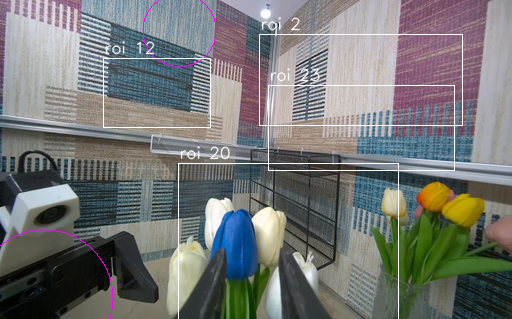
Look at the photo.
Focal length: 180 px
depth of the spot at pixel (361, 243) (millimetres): 503
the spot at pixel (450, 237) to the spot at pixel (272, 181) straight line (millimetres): 594
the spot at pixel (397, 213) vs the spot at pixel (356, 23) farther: spot at pixel (356, 23)
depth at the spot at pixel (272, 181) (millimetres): 822
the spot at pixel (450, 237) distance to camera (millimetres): 262
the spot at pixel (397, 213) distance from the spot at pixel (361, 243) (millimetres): 263
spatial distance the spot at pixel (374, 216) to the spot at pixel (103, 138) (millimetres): 833
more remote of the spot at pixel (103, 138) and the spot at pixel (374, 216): spot at pixel (103, 138)
